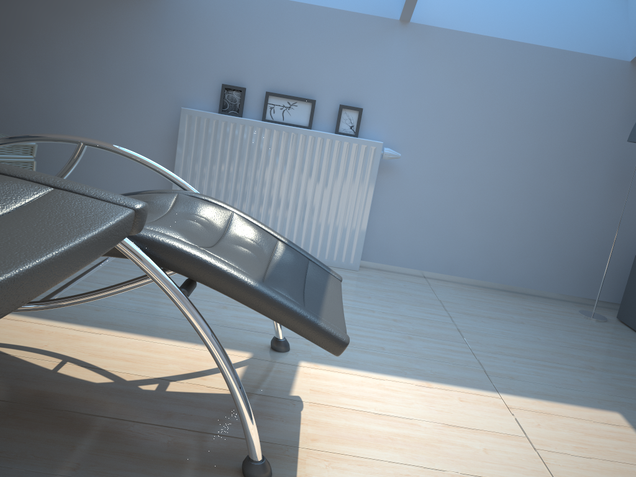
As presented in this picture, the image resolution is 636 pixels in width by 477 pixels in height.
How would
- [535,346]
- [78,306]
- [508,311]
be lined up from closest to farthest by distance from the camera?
1. [78,306]
2. [535,346]
3. [508,311]

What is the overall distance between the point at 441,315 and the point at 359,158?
1.05m

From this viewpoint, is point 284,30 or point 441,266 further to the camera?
point 441,266

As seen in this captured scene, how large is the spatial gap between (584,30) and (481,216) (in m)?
1.25

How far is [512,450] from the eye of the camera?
167 centimetres

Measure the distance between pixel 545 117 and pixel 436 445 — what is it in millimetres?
2391

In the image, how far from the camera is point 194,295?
2.50m

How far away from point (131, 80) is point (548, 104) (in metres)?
2.50

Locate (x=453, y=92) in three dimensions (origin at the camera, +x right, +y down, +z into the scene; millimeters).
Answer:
(812, -875, 3296)

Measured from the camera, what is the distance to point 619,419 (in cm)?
201

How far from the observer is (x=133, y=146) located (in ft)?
11.1

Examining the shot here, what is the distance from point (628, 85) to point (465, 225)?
125 centimetres

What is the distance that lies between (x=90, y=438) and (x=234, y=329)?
865 mm

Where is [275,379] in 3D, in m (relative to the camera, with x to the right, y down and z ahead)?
(-0.14, 0.47, 1.86)

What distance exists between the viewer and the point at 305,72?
10.8 feet

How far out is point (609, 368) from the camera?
2.50 meters

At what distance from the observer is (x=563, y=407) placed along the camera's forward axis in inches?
79.6

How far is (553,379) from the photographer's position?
7.43 feet

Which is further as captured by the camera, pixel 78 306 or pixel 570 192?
pixel 570 192

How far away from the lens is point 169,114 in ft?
11.0

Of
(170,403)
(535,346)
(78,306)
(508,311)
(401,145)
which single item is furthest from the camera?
(401,145)

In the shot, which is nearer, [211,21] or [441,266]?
[211,21]

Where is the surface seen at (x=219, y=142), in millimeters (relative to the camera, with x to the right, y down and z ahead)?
(-581, -566, 3250)
